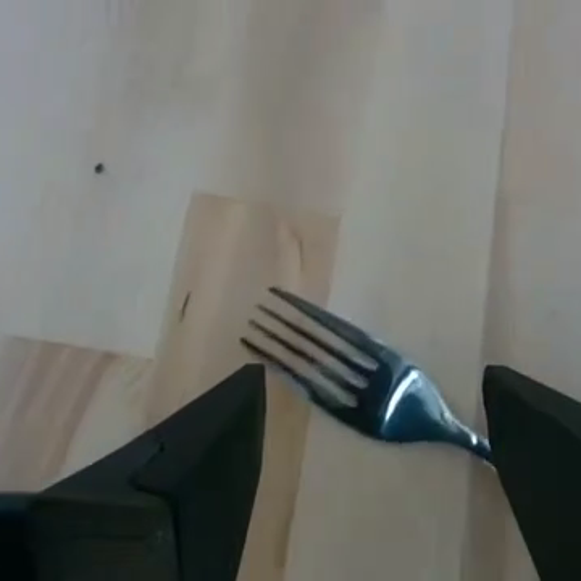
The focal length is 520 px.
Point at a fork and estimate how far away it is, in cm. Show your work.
Pixel: (391, 404)
Edge pixels: (348, 426), (395, 353)
Span in pixels = √((395 − 348)² + (426 − 353)²) = 87 px
Actual span ≈ 2.3 cm
Depth = focal length × actual span ÷ span in pixels = 520 × 2.3 ÷ 87 = 13.7 cm
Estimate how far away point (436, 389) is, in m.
0.139
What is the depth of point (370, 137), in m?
0.154
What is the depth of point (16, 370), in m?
0.135
